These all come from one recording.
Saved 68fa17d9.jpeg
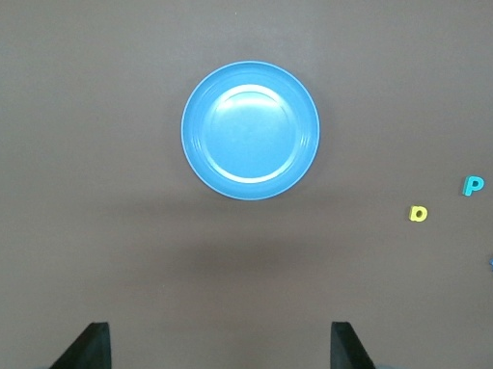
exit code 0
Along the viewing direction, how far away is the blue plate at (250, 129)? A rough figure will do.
22 inches
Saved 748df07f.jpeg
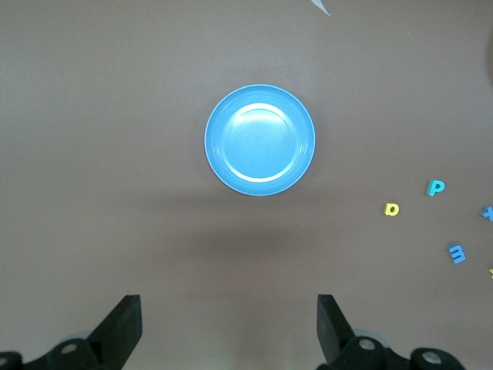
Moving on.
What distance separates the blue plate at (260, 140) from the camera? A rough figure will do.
22 inches
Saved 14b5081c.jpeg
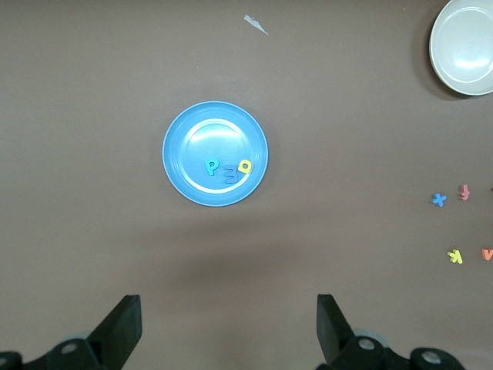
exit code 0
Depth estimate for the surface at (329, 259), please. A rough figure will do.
25 inches
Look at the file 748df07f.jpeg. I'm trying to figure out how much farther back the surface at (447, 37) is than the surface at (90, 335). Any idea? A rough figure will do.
16 inches
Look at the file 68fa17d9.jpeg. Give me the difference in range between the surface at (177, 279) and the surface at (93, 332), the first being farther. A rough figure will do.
18 inches
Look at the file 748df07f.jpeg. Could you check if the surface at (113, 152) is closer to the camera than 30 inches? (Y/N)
Y
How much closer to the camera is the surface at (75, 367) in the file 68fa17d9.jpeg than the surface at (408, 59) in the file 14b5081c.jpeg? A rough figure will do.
19 inches
